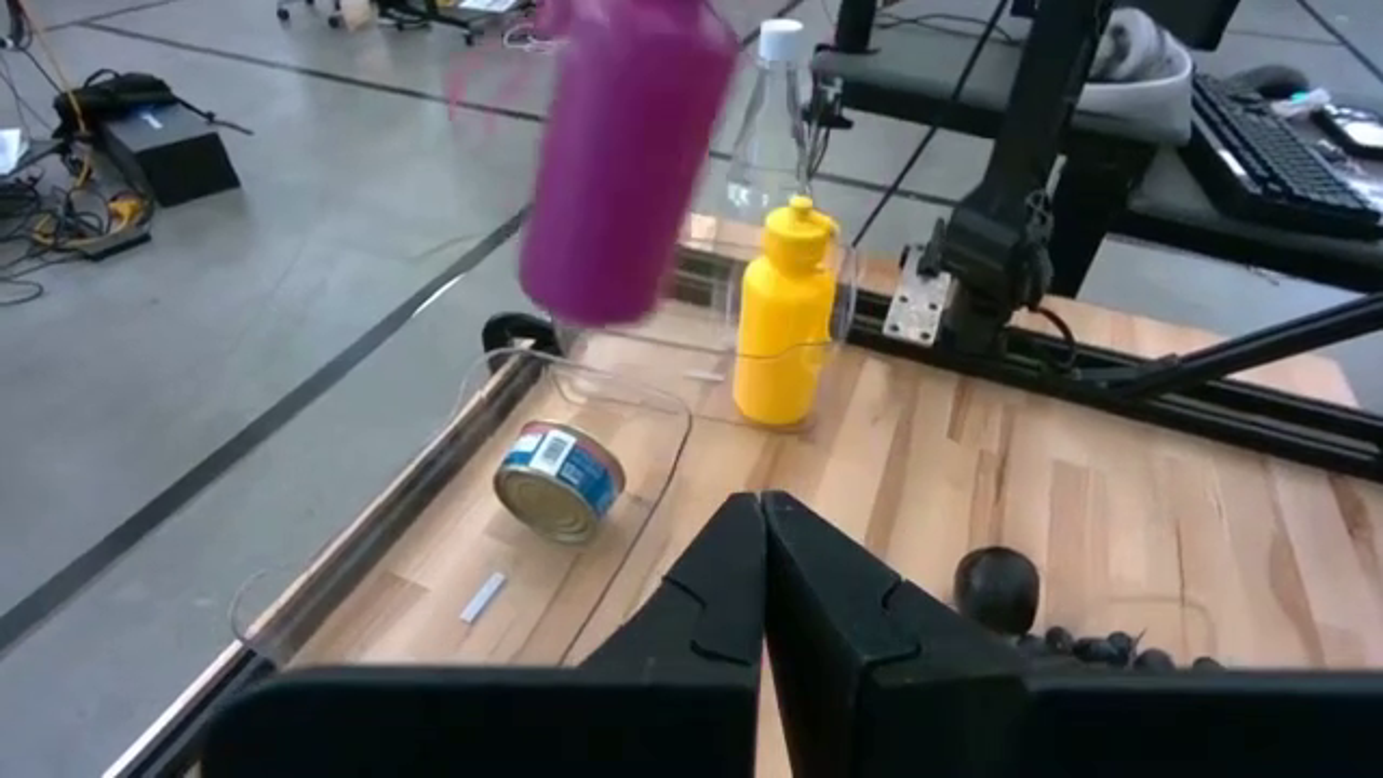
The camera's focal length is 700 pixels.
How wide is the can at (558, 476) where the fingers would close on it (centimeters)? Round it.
8

